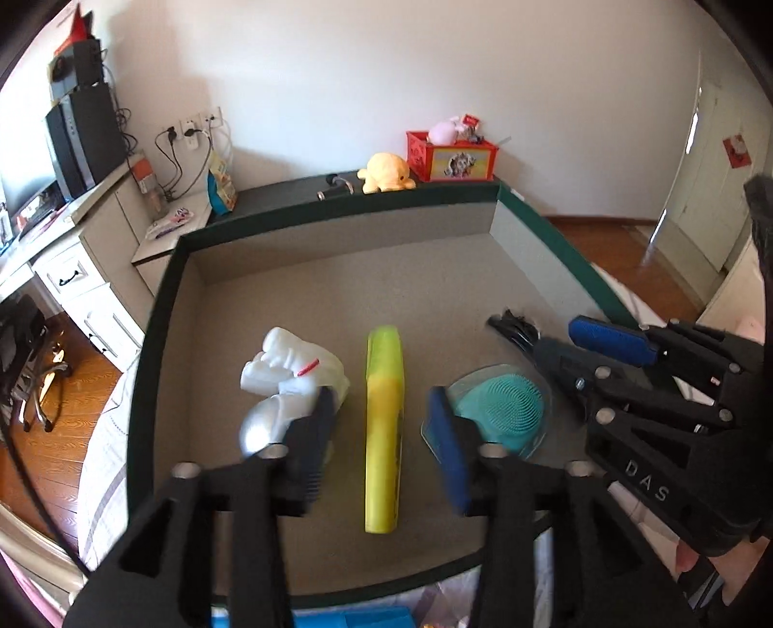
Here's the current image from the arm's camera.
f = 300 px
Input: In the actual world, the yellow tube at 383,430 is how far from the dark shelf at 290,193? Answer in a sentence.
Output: The vector from the yellow tube to the dark shelf has a length of 1.052 metres.
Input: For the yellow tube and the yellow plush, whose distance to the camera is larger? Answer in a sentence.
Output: Measured from the camera, the farther of the yellow tube and the yellow plush is the yellow plush.
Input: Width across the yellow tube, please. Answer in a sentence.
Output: The real width of the yellow tube is roughly 0.017 metres.
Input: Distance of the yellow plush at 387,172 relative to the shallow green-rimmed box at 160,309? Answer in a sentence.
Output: The direct distance between the shallow green-rimmed box at 160,309 and the yellow plush works out to 0.911 metres.
